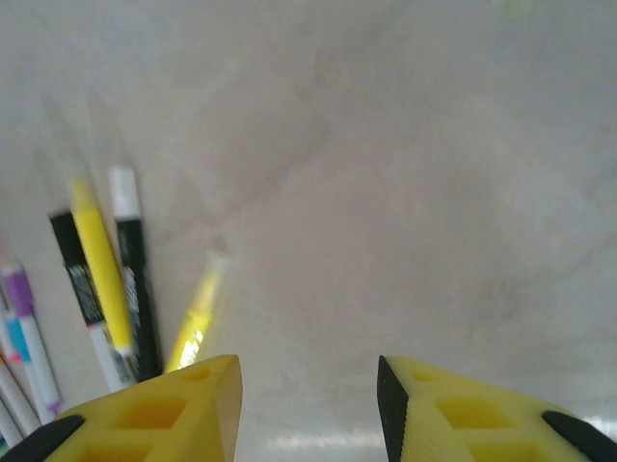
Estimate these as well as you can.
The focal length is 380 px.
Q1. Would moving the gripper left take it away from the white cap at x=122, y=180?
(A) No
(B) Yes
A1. (A)

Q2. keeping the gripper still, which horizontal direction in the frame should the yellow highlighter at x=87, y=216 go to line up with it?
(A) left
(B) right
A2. (B)

